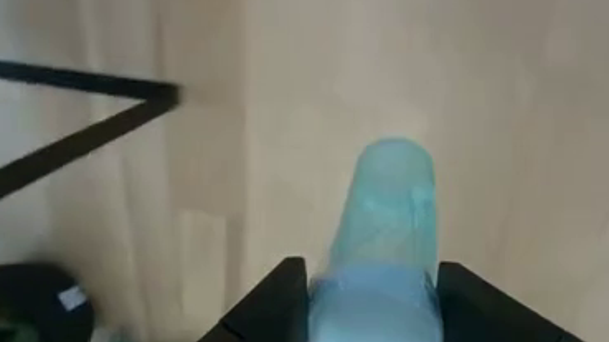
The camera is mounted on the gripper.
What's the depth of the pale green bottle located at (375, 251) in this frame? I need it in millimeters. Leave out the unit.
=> 99
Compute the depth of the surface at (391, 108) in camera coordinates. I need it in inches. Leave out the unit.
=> 10.4
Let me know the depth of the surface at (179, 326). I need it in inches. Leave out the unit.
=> 14.5
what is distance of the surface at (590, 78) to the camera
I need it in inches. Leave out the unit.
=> 9.1
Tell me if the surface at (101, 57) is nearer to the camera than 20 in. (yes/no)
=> Yes.
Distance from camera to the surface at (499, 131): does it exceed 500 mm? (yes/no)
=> No.
